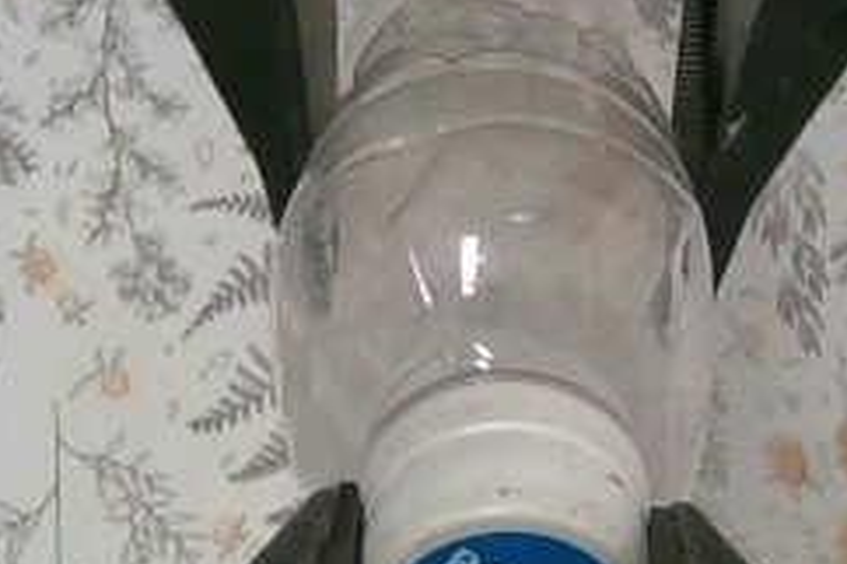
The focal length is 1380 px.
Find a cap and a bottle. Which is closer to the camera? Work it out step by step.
Cap: at (502, 481), depth ≈ 13.2 cm
Bottle: at (495, 271), depth ≈ 15.6 cm
Compare the depths: 13.2 < 15.6
Answer: cap
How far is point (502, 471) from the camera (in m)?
0.133
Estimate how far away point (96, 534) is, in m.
0.408
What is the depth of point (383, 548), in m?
0.133
